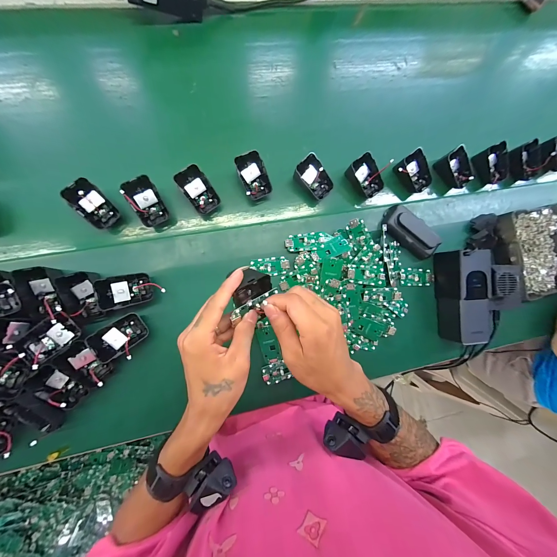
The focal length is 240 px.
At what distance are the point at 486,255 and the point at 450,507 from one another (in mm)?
349

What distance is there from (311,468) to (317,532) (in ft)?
0.233

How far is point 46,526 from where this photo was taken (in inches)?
21.79

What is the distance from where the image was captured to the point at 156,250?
379 millimetres

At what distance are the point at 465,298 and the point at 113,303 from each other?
537 millimetres

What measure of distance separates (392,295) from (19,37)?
2.553ft

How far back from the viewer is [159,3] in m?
0.380

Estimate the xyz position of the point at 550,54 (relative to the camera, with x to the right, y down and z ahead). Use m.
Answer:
(0.613, -0.506, 0.541)

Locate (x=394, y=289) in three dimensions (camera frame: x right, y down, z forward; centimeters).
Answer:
(19.8, 1.9, 40.8)

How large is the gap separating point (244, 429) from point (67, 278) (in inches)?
13.58

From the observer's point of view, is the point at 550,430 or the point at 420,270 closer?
the point at 420,270

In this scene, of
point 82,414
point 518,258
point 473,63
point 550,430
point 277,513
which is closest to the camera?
point 277,513

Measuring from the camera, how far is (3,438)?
0.308 m

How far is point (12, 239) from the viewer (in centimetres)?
37.1

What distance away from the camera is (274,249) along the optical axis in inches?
15.71

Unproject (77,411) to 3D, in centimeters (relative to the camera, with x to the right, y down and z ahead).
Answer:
(-28.8, 19.1, 34.4)

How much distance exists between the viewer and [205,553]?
197mm

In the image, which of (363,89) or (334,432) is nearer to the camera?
(334,432)

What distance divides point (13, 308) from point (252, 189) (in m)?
0.368

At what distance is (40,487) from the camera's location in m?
0.554

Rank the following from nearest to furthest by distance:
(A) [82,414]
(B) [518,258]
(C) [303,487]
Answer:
(C) [303,487] → (A) [82,414] → (B) [518,258]

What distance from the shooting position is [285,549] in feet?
0.627

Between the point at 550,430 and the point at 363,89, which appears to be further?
the point at 550,430
